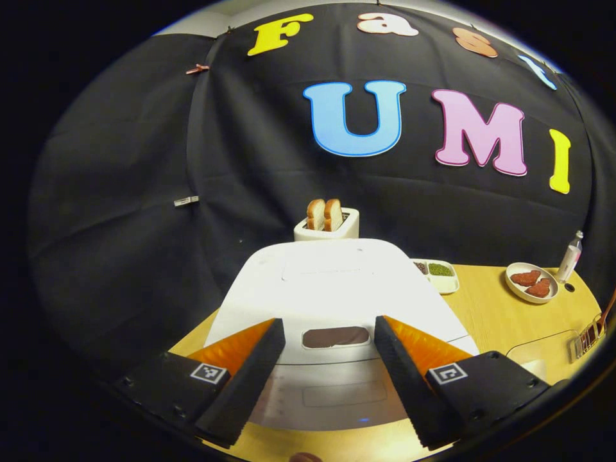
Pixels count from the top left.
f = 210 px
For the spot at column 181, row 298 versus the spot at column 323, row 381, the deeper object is the spot at column 181, row 298.
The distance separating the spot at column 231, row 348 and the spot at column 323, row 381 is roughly 74 millimeters.
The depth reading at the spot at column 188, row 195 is 728 millimeters.
